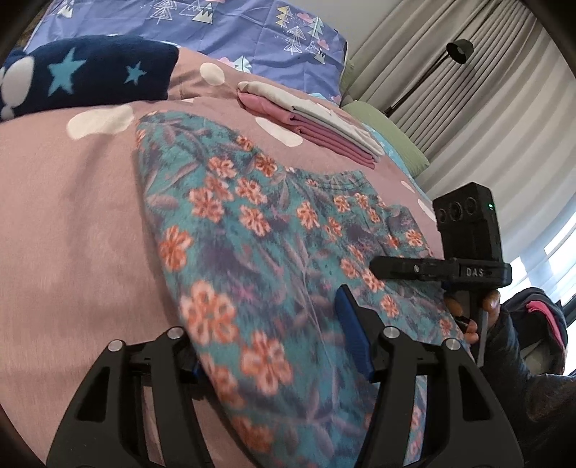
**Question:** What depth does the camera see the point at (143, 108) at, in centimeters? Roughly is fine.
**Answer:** 16

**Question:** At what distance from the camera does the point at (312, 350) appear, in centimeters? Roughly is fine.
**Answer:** 9

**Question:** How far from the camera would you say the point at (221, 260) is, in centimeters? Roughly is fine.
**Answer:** 9

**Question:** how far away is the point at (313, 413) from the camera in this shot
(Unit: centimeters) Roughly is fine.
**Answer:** 7

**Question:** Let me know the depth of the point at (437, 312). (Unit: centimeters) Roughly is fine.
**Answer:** 16

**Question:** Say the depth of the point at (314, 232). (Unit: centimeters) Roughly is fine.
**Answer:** 15

